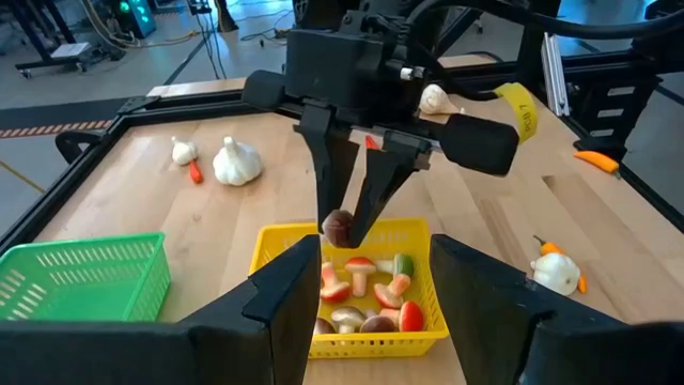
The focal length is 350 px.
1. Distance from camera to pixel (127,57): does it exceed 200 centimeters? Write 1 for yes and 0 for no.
1
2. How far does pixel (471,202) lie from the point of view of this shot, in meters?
0.404 meters
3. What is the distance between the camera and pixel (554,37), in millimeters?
544 millimeters
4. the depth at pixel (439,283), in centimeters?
9.8 centimeters
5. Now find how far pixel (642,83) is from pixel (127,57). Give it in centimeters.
455.9 centimeters
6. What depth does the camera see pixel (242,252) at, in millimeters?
376 millimeters
